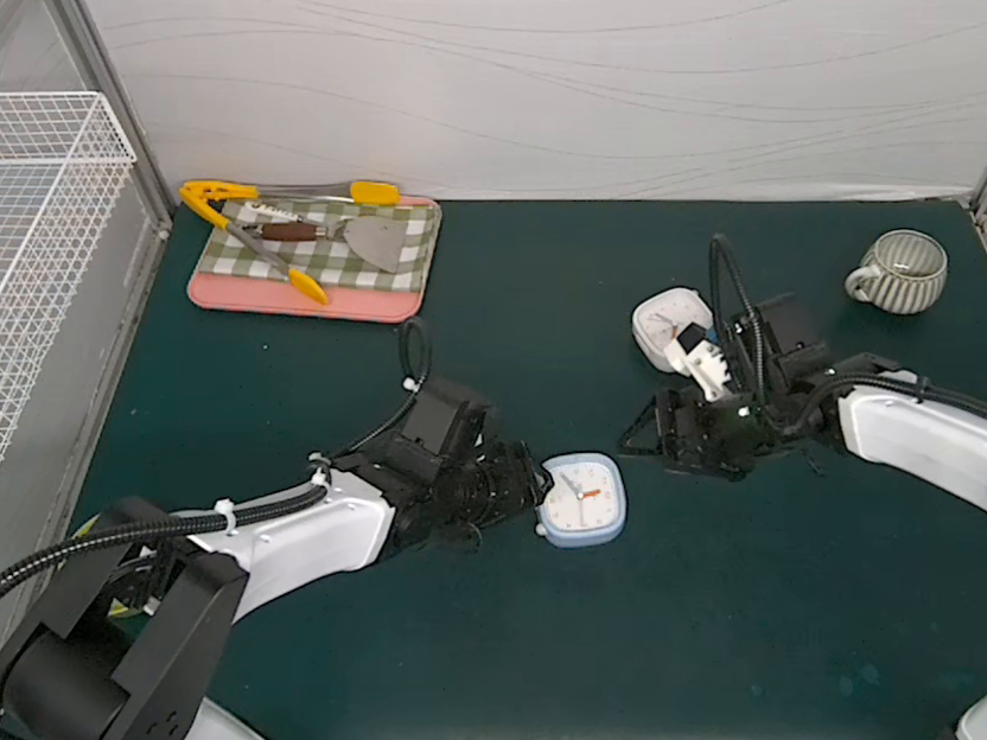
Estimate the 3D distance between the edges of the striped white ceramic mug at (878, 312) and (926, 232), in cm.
13.0
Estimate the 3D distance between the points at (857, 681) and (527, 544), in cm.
34.4
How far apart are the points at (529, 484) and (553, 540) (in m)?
0.109
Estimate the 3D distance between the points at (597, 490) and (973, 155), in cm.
74.1
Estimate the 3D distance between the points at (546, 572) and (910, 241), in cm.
63.0
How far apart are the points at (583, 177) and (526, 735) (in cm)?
73.6
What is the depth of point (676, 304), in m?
1.085
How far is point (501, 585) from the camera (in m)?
0.885
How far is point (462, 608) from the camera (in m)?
0.873
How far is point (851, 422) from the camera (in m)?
0.661
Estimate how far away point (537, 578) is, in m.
0.894
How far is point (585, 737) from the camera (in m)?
0.796
